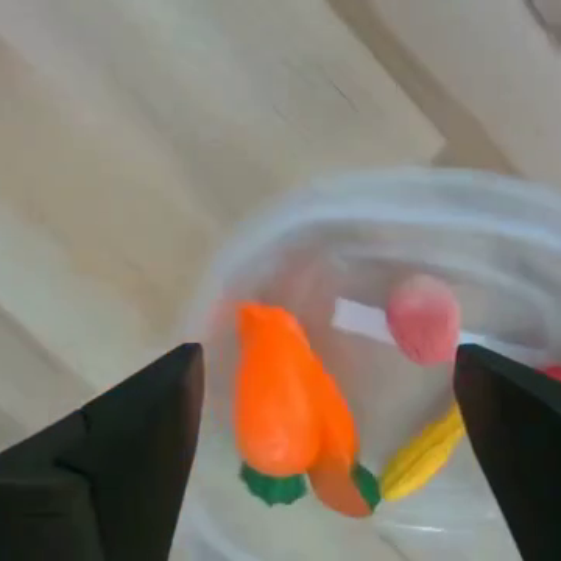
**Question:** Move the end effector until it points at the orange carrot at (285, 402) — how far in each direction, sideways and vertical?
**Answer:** 1.4 cm to the left; 3.8 cm down

